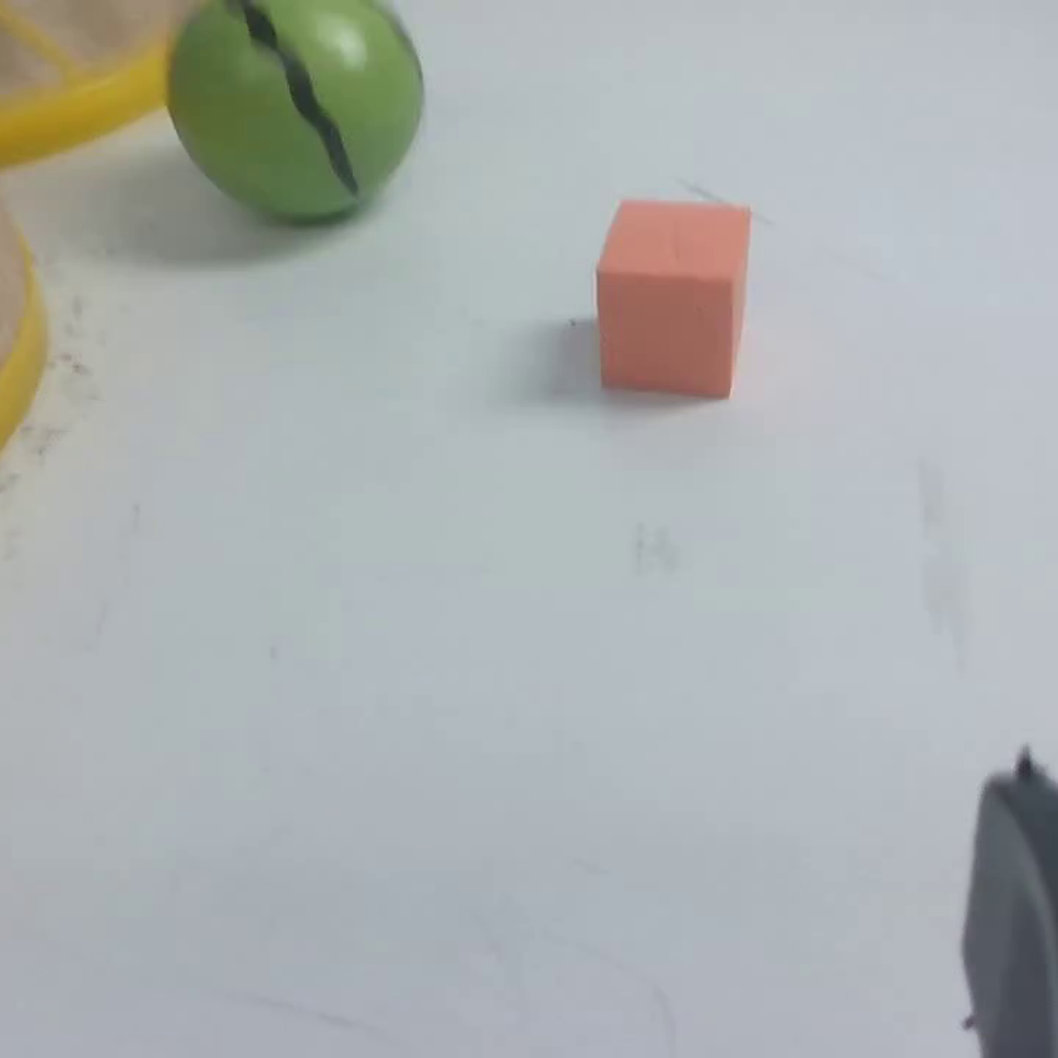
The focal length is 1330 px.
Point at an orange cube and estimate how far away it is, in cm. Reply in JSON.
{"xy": [672, 269], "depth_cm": 32.1}
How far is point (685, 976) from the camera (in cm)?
22.5
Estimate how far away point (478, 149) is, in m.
0.45
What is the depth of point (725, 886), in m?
0.24
